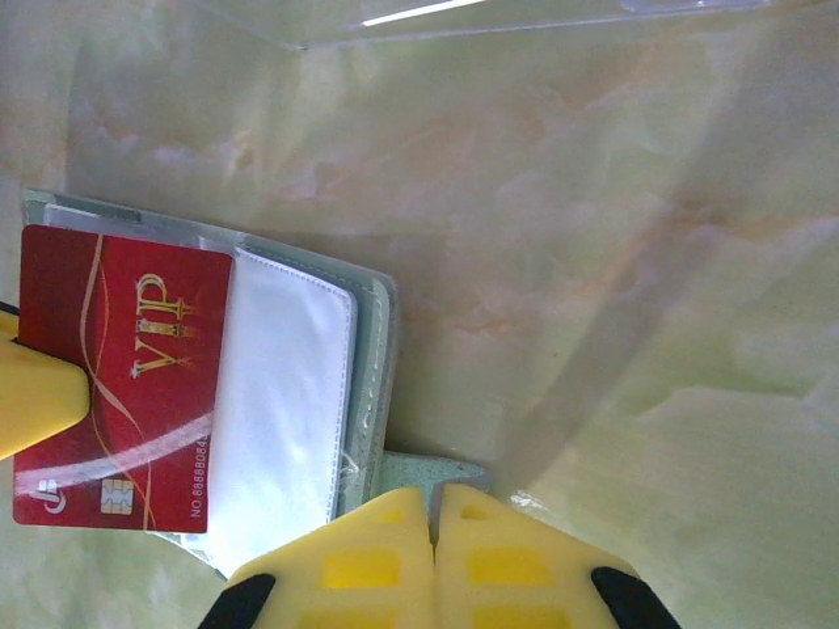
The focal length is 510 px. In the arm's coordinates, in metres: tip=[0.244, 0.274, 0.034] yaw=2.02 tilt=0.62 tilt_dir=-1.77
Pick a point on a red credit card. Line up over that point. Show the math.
Red credit card: pixel (126, 308)
Spot straight below the gripper: (482, 473)
Error right in the image ≈ -0.090 m
Error up in the image ≈ 0.038 m
Image right, in the arm's axes = (cos(yaw), sin(yaw)) = (cos(2.02), sin(2.02)) = (-0.434, 0.901)
Image up, in the arm's axes = (-sin(yaw), cos(yaw)) = (-0.901, -0.434)
Move = error right × image right + error up × image up = -0.090 × (-0.434, 0.901) + 0.038 × (-0.901, -0.434) = (0.005, -0.098) m
Goal = tip + move = (0.244, 0.274) + (0.005, -0.098) = (0.249, 0.176) m
Length of the move = √(0.005² + (-0.098)²) = 0.098 m
Lined up before moving (within 0.02 m)? 0.098 ≥ 0.02, so no
